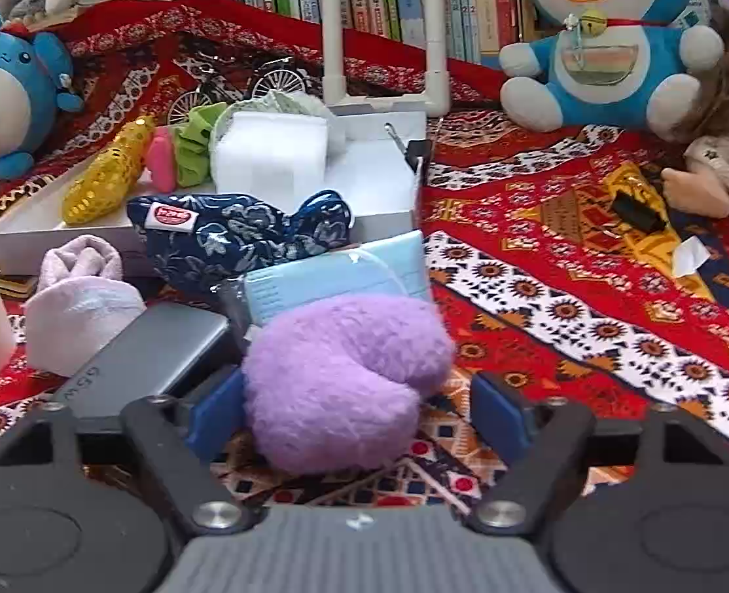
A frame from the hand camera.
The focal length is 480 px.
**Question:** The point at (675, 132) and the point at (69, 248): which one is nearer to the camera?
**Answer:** the point at (69, 248)

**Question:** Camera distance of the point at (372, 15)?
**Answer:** ~19.5in

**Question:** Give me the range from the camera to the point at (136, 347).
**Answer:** ~6.3in

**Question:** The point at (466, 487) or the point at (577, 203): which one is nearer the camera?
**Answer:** the point at (466, 487)

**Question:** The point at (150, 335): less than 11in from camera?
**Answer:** yes

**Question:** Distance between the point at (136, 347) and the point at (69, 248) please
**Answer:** ~3.4in

